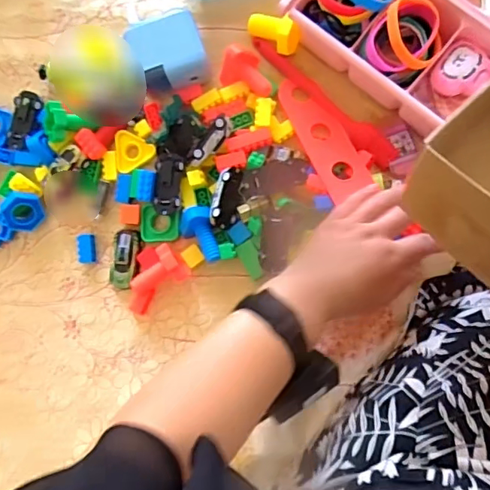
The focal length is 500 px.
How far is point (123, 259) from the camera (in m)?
0.548
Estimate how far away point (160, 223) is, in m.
0.552
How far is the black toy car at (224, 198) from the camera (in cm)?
52.8
